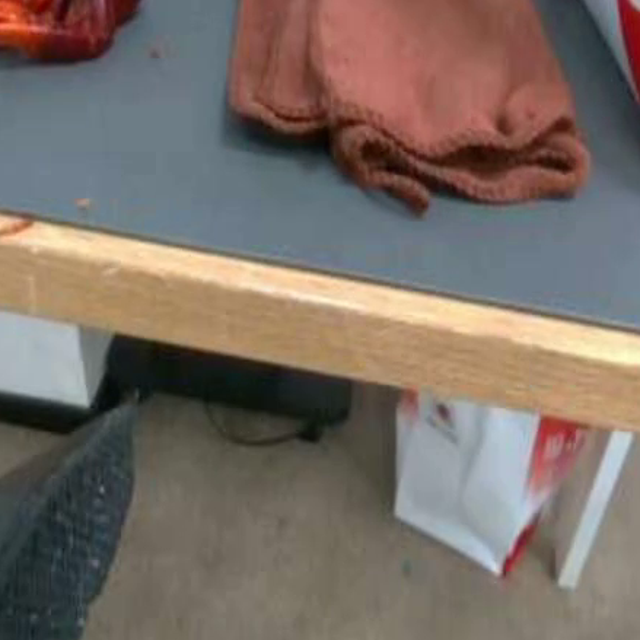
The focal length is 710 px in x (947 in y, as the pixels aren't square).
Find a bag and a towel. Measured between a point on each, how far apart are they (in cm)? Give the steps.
Bag: at (480, 467), depth ≈ 106.6 cm
Towel: at (401, 48), depth ≈ 32.1 cm
Difference in the image plane ≈ 25.2 cm
Depth difference = 106.6 − 32.1 = 74.5 cm
Total distance = √(difference in the image plane² + depth difference²) = √(25.2² + 74.5²) = 78.6 cm
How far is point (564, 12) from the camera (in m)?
0.422
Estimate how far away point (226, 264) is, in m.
0.229
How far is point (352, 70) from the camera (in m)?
0.284
